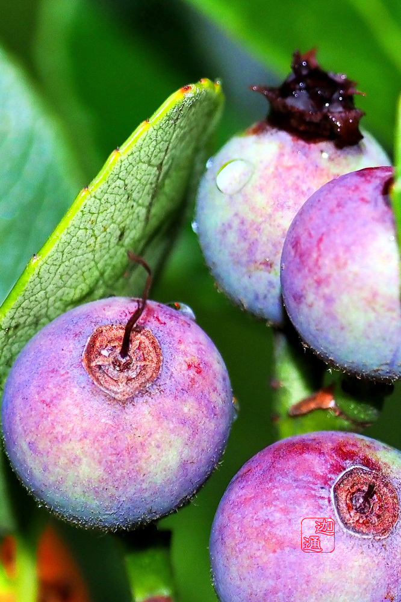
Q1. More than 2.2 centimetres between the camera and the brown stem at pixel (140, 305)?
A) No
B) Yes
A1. B

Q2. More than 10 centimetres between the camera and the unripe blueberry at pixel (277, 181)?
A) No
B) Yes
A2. A

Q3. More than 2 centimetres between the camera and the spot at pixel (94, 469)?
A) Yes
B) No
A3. A

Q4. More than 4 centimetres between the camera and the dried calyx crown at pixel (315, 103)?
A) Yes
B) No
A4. A

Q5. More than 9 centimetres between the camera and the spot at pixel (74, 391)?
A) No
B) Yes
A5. A

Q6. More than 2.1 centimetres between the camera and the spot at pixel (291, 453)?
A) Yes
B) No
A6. A

